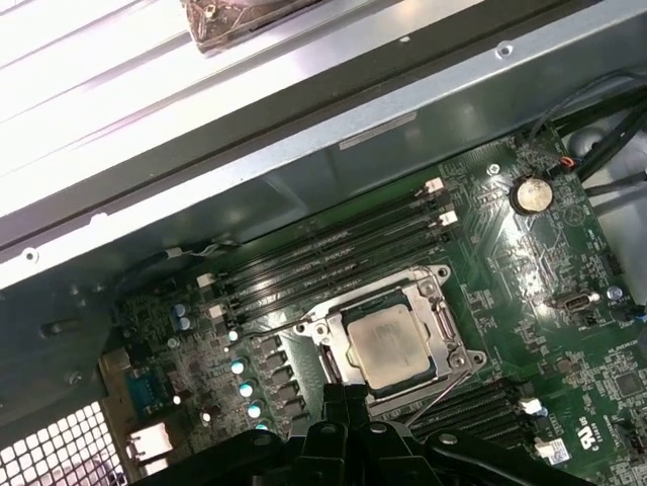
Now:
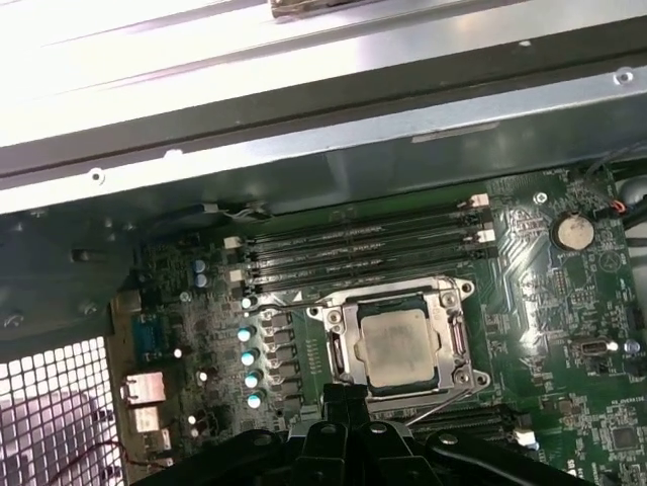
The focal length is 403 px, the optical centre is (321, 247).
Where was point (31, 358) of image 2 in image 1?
[24, 441]
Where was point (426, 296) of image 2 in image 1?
[404, 289]
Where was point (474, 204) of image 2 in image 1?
[430, 189]
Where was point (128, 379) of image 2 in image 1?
[132, 437]
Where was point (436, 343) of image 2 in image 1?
[424, 333]
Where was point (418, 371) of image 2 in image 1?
[413, 364]
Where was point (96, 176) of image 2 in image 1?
[30, 256]
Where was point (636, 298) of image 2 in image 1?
[607, 245]
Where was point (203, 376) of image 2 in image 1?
[206, 416]
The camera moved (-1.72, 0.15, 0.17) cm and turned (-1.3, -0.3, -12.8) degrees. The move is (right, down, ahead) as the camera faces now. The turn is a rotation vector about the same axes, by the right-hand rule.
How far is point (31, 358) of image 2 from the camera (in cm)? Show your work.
In image 1: (24, 441)
Lens distortion: small
With the camera's turn undone = (24, 441) rotated by (1.3, 0.3, 12.8) degrees = (-4, 360)
Parallax in x = -4 - 31 = -35 px
Pixels from centre = -4 - 321 = -325 px
Depth = (focal length · move right - pixels from centre · move ahead) / parallax = (403 · (-1.72) - (-325) · 0.17) / (-35) = (-693.16 - (-55.25)) / (-35) = -637.91 / (-35) = 18.2 cm
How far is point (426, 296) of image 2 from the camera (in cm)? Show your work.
In image 1: (404, 289)
Lens distortion: small
With the camera's turn undone = (404, 289) rotated by (1.3, 0.3, 12.8) degrees = (396, 297)
Parallax in x = 396 - 426 = -30 px
Pixels from centre = 396 - 321 = 75 px
Depth = (focal length · move right - pixels from centre · move ahead) / parallax = (403 · (-1.72) - 75 · 0.17) / (-30) = (-693.16 - 12.75) / (-30) = -705.91 / (-30) = 23.5 cm
